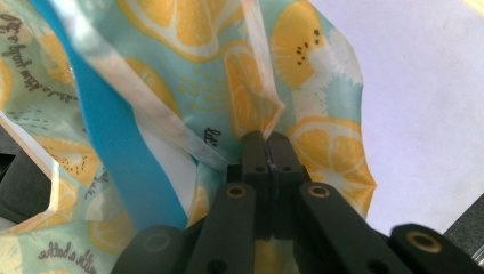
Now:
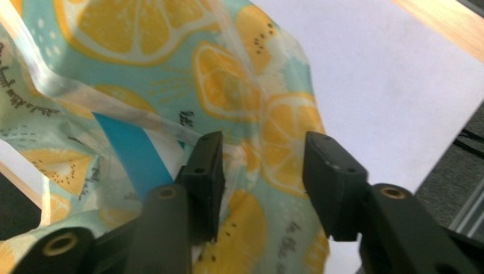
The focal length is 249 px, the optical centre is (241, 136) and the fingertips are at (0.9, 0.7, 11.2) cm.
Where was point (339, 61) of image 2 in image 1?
[383, 63]
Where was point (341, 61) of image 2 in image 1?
[385, 64]
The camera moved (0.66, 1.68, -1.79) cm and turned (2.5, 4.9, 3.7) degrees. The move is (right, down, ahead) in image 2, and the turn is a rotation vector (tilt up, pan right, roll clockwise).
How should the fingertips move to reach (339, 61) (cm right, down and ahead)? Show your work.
Match in image 1: (383, 63)
Lens distortion: small
With the camera's turn undone = (383, 63) rotated by (-2.5, -4.9, -3.7) degrees = (350, 70)
Shift in x = 350 - 339 = 11 px
Pixels from centre = 350 - 241 = 109 px
Depth = (focal length * move right - pixels from centre * move ahead) / shift = (249 * 0.66 - 109 * (-1.79)) / 11 = (164.34 - (-195.11)) / 11 = 359.45 / 11 = 32.7 cm
Right of the camera ≈ 12.9 cm
Down from the camera ≈ -10.0 cm
From the fingertips = (right, down, depth) - fingertips = (12.9, -10.0, 32.7) - (0.9, 0.7, 11.2) = (12.0, -10.7, 21.5) cm
Would closing now pinch that exact spot? no
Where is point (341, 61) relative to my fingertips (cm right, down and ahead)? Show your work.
Match in image 1: (385, 64)
Lens distortion: small
With the camera's turn undone = (385, 64) rotated by (-2.5, -4.9, -3.7) degrees = (352, 70)
Shift in x = 352 - 341 = 11 px
Pixels from centre = 352 - 241 = 111 px
Depth = (focal length * move right - pixels from centre * move ahead) / shift = (249 * 0.66 - 111 * (-1.79)) / 11 = (164.34 - (-198.69)) / 11 = 363.03 / 11 = 33.0 cm
Right of the camera ≈ 13.4 cm
Down from the camera ≈ -10.1 cm
From the fingertips = (right, down, depth) - fingertips = (13.4, -10.1, 33.0) - (0.9, 0.7, 11.2) = (12.5, -10.8, 21.8) cm
Would closing now pinch that exact spot? no
